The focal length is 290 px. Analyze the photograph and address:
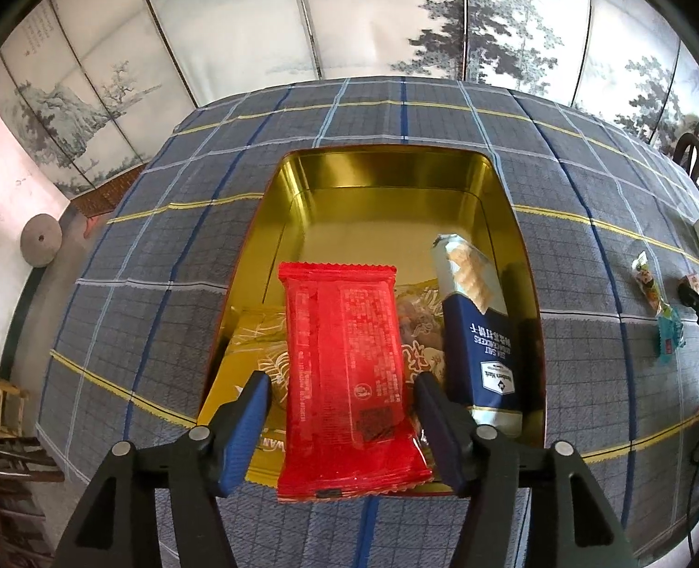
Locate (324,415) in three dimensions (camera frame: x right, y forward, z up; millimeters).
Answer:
(-9, 101, -50)

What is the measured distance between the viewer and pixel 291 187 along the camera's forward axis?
0.24m

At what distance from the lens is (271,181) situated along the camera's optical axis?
0.21m

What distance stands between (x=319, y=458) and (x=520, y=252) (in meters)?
0.16

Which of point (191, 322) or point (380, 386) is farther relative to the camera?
point (191, 322)

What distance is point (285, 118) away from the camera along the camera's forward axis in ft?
1.22

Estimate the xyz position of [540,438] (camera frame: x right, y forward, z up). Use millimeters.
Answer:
(92, 98, -71)

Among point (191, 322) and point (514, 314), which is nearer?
point (514, 314)

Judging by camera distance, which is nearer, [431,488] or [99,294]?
[431,488]

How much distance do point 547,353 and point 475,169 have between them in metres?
0.16

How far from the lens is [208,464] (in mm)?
59

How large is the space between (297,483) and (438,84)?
1.839ft

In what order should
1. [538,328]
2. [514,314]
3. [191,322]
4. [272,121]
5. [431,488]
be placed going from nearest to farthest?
[431,488] → [538,328] → [514,314] → [191,322] → [272,121]

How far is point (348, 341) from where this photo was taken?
4.78 inches

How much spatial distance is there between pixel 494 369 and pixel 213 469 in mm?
127

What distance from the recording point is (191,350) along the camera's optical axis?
0.636 feet

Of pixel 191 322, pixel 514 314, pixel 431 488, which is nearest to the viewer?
pixel 431 488

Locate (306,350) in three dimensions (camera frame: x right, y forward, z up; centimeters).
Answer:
(-1.8, 11.6, -2.8)

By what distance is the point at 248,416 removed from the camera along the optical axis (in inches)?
3.21

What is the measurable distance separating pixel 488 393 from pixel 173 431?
0.21 meters

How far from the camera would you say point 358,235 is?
0.23m

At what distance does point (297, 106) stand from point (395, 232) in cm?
31.5

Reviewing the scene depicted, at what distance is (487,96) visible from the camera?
37.0 cm
